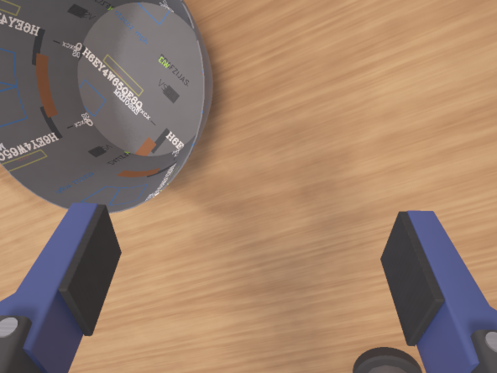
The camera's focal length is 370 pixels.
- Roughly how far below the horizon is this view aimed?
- 71 deg
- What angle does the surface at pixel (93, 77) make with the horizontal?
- 0 deg
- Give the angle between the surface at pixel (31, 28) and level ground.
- 75 deg
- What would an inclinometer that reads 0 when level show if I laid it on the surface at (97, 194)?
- 76 deg
